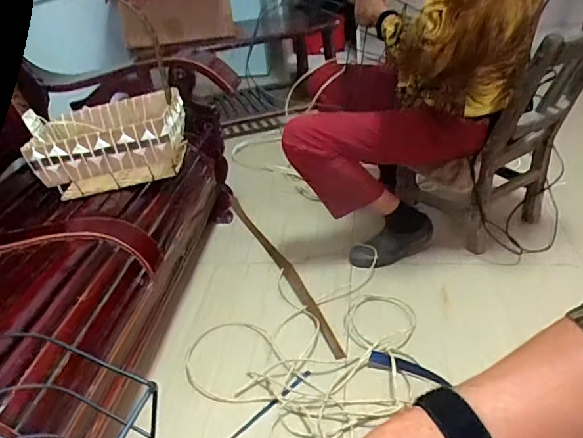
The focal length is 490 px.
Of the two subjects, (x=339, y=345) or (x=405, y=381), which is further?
(x=339, y=345)

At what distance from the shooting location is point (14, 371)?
73.0 centimetres

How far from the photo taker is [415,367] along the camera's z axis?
1.022m

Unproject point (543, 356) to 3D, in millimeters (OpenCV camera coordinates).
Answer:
(142, 77, 276)

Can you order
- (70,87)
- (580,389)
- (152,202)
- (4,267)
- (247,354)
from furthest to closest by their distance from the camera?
(70,87)
(152,202)
(247,354)
(4,267)
(580,389)

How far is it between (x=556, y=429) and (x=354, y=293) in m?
1.012

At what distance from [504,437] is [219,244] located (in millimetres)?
1332

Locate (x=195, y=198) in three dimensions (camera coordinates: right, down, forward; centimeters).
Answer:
(-29.7, -6.2, 151.5)

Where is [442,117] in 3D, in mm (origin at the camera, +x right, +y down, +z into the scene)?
(353, -238, 1150)

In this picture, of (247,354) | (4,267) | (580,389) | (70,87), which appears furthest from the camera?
(70,87)

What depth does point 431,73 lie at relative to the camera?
3.765 ft

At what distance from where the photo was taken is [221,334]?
1.161 metres

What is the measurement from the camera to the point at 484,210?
1377 mm

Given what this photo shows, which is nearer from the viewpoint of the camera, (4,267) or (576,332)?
(576,332)

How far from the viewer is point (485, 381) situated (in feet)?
0.895

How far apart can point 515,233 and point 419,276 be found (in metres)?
0.380

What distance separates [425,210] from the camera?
1.465m

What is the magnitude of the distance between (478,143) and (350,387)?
2.256 ft

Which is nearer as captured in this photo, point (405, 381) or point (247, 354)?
point (405, 381)

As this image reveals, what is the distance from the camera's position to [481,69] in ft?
3.647

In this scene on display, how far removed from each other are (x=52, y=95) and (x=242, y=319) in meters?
0.894

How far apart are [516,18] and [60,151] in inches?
42.06

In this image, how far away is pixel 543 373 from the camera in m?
0.266
